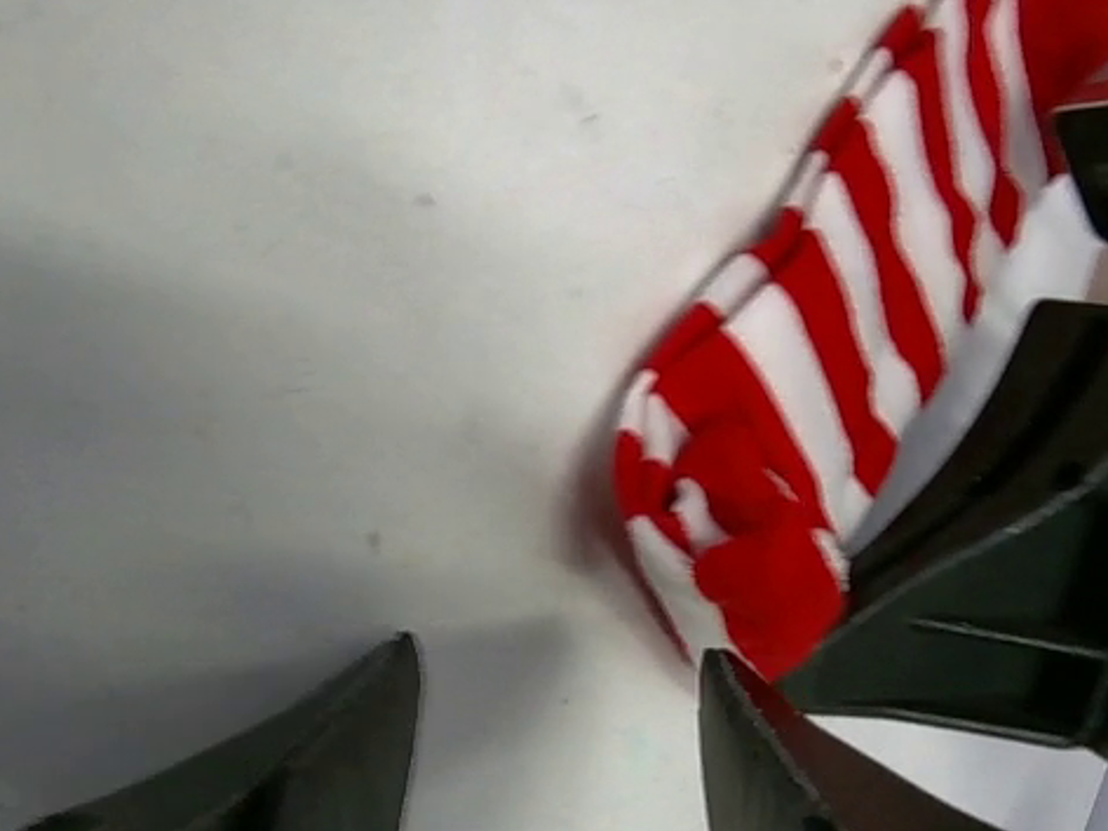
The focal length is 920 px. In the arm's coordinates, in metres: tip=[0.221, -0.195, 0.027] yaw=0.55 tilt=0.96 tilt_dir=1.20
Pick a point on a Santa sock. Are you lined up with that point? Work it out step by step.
Santa sock: pixel (775, 397)
Spot straight below the gripper: (470, 626)
Error right in the picture ≈ 0.068 m
Error up in the picture ≈ 0.034 m
Picture right, in the arm's axes = (cos(yaw), sin(yaw)) = (cos(0.55), sin(0.55)) = (0.853, 0.523)
Picture up, in the arm's axes = (-sin(yaw), cos(yaw)) = (-0.523, 0.853)
Move = error right * picture right + error up * picture up = 0.068 * (0.853, 0.523) + 0.034 * (-0.523, 0.853) = (0.040, 0.065) m
New position = tip + move = (0.221, -0.195) + (0.040, 0.065) = (0.261, -0.130) m
Length of the move = sqrt(0.040^2 + 0.065^2) = 0.076 m
Lined up (within 0.02 m)? 0.076 >= 0.02, so no
